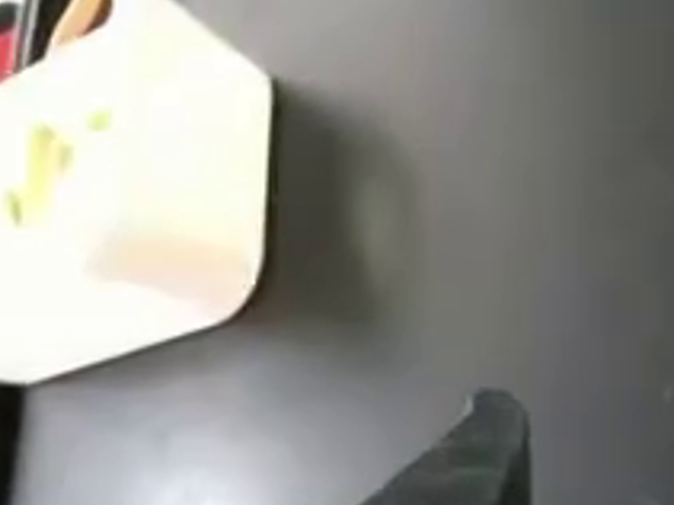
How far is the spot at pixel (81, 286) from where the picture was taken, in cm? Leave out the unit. 40.5
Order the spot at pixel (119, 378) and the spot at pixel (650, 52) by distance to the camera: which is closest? spot at pixel (650, 52)
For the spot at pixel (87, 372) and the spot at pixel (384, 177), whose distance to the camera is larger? spot at pixel (87, 372)
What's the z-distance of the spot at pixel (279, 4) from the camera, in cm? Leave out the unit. 50.4
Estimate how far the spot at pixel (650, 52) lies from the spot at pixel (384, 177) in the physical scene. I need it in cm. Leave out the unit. 12.1
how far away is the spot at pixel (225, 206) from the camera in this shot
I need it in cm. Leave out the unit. 43.9
